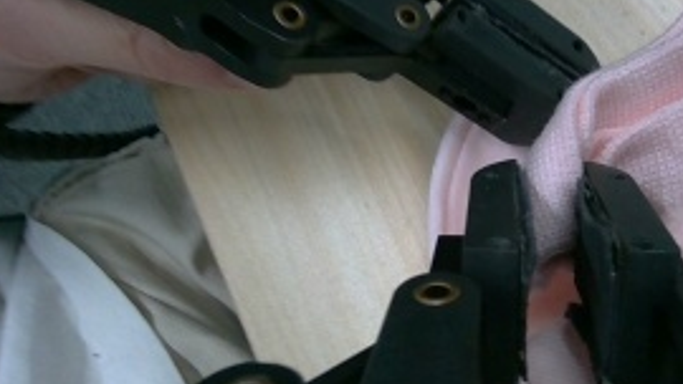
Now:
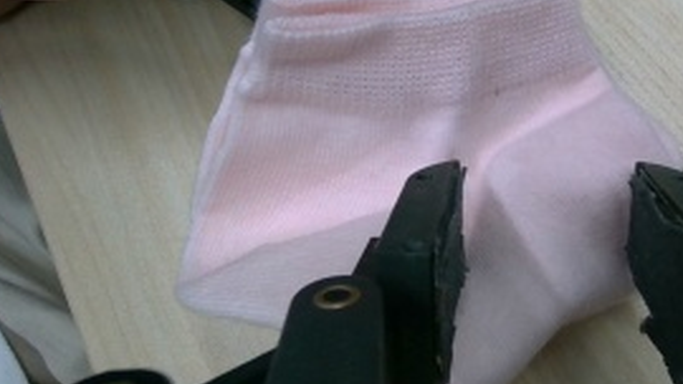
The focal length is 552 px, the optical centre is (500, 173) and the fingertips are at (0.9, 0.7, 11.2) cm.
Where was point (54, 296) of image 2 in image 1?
[214, 324]
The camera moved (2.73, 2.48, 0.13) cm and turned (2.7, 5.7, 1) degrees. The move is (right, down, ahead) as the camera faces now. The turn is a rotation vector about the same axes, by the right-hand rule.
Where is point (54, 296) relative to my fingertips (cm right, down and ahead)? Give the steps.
Same point in image 1: (214, 324)
Lens distortion: small
With the camera's turn undone = (214, 324) rotated by (-2.7, -5.7, -1) degrees = (138, 368)
Disparity in x = 138 − 54 = 84 px
Pixels from centre = 138 − 500 = -362 px
Depth = (focal length × move right − pixels from centre × move ahead) ÷ disparity = (552 × 2.73 − (-362) × 0.13) ÷ 84 = (1506.96 − (-47.06)) ÷ 84 = 1554.02 ÷ 84 = 18.5 cm
Right of the camera ≈ -15.1 cm
Down from the camera ≈ 4.2 cm
From the fingertips = (right, down, depth) − fingertips = (-15.1, 4.2, 18.5) − (0.9, 0.7, 11.2) = (-16.0, 3.5, 7.3) cm
Between the fingers? no
